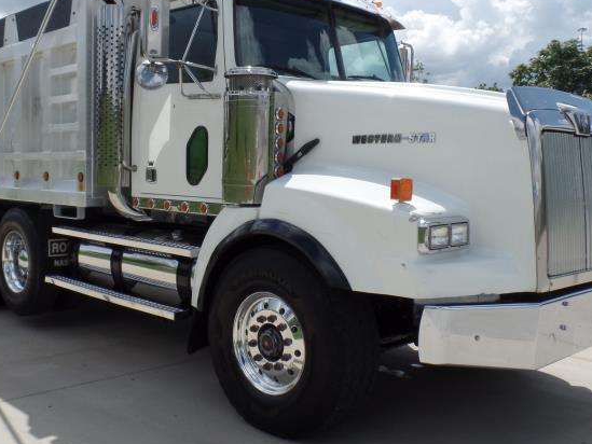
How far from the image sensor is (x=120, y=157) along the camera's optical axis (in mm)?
5600

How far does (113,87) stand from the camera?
18.5 ft

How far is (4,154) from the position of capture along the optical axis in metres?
7.00

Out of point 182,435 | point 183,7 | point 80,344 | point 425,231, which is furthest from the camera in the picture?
point 80,344

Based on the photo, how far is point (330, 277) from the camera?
379 cm

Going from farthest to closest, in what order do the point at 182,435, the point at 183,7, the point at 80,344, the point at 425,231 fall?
the point at 80,344
the point at 183,7
the point at 182,435
the point at 425,231

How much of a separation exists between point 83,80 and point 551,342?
4.09 metres

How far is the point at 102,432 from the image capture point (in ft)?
13.9

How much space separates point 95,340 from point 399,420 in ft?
9.93

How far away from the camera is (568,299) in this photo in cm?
386

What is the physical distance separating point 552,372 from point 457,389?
38.4 inches

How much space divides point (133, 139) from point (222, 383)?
2.17 metres

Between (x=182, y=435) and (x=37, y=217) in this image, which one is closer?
(x=182, y=435)

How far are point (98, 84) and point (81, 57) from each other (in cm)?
27

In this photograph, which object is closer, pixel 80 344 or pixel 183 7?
pixel 183 7

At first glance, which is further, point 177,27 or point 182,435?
point 177,27

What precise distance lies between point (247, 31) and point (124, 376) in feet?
8.79

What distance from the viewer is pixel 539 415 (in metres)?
4.83

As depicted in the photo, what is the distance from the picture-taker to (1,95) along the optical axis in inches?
277

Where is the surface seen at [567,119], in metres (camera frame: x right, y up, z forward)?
(1.50, 0.57, 4.08)

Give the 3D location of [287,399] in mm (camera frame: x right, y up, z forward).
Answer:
(-52, -995, 4070)

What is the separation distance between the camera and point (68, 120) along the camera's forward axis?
6071mm

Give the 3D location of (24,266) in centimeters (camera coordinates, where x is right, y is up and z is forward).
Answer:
(-264, -44, 680)
